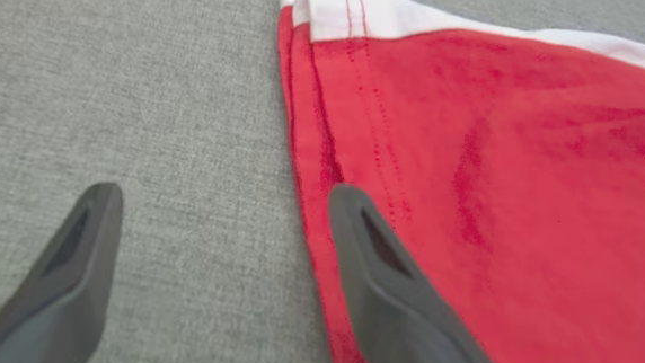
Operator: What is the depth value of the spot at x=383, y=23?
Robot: 0.183 metres
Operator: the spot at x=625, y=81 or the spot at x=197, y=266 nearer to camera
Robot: the spot at x=197, y=266
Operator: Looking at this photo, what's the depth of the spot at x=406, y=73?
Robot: 0.177 metres
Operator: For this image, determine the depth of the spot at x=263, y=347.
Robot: 0.121 metres
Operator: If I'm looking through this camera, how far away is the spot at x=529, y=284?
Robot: 0.142 metres
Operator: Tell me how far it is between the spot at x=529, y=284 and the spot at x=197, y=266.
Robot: 0.080 metres
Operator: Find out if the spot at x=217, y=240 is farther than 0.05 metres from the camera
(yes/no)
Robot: yes
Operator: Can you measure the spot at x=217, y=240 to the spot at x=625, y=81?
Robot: 0.141 metres
